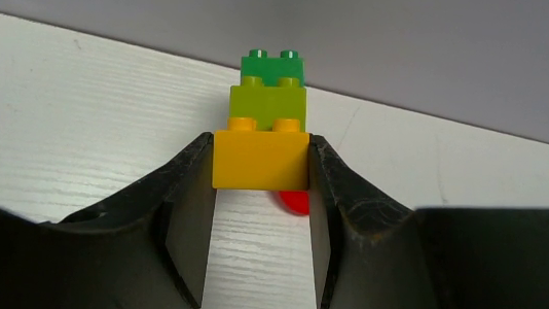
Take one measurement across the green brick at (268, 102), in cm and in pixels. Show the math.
Actual size ≈ 2.8 cm
Opposite edges: (231, 102), (306, 104)
Size in the image = √((306 − 231)² + (104 − 102)²) = 75 px
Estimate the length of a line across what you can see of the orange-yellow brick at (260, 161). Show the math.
Actual size ≈ 1.9 cm
Opposite edges: (260, 188), (261, 131)
Size in the image = √((261 − 260)² + (188 − 131)²) = 57 px
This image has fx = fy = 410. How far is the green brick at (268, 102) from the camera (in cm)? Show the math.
Distance from the camera = focal length × actual size / size in the image = 410 × 2.8 / 75 = 15.3 cm
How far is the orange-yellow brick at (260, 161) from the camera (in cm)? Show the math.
Distance from the camera = focal length × actual size / size in the image = 410 × 1.9 / 57 = 13.7 cm
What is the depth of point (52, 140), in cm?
23.6
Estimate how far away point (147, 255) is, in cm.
6.8
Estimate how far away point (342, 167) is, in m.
0.107
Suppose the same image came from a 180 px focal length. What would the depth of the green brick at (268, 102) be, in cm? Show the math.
Distance from the camera = focal length × actual size / size in the image = 180 × 2.8 / 75 = 6.7 cm
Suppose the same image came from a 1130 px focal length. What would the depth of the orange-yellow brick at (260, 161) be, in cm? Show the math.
Distance from the camera = focal length × actual size / size in the image = 1130 × 1.9 / 57 = 37.7 cm
